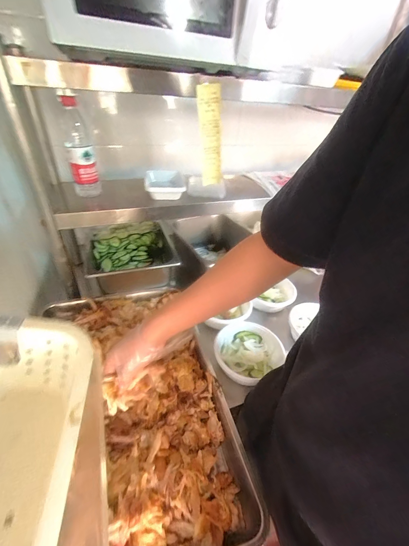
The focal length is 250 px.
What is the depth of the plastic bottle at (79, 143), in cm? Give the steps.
Edge pixels: (64, 90), (91, 197)
Physical size: about 27.8 cm
Apparent size = sqrt((91 - 64)^2 + (197 - 90)^2) = 110 px
Distance = focal length * physical size / apparent size = 250 * 27.8 / 110 = 63.2 cm
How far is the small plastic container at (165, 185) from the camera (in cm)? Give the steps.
Edge pixels: (144, 185), (186, 186)
Physical size: about 12.2 cm
Apparent size = sqrt((186 - 144)^2 + (186 - 185)^2) = 42 px
Distance = focal length * physical size / apparent size = 250 * 12.2 / 42 = 72.6 cm
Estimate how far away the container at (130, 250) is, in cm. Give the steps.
Edge pixels: (83, 254), (172, 242)
Physical size: about 31.4 cm
Apparent size = sqrt((172 - 83)^2 + (254 - 242)^2) = 90 px
Distance = focal length * physical size / apparent size = 250 * 31.4 / 90 = 87.2 cm
